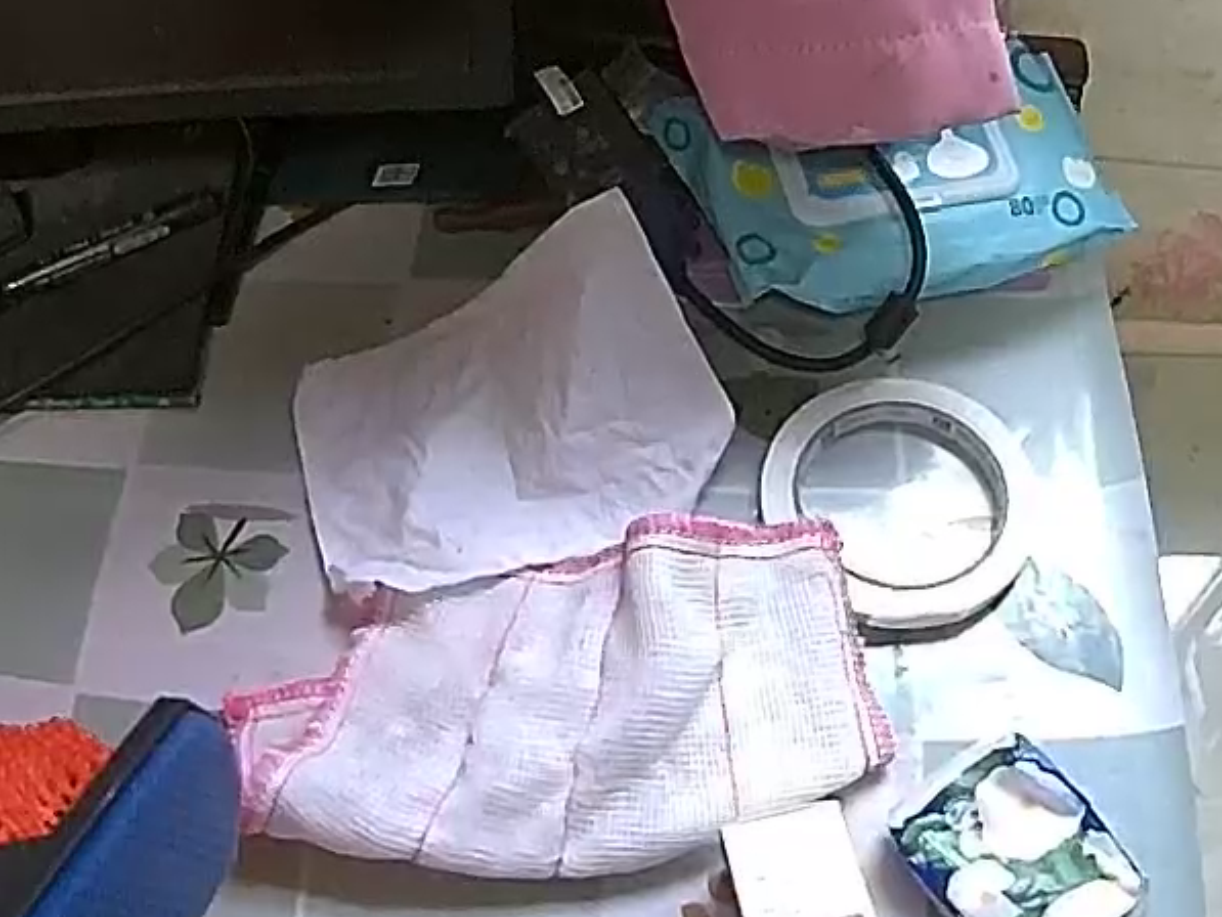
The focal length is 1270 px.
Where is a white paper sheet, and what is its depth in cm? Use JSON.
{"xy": [557, 410], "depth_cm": 46.4}
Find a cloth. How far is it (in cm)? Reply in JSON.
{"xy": [637, 696], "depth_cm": 38.0}
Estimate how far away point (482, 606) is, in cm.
42.2
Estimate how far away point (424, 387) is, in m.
0.483
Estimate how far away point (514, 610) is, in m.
0.419
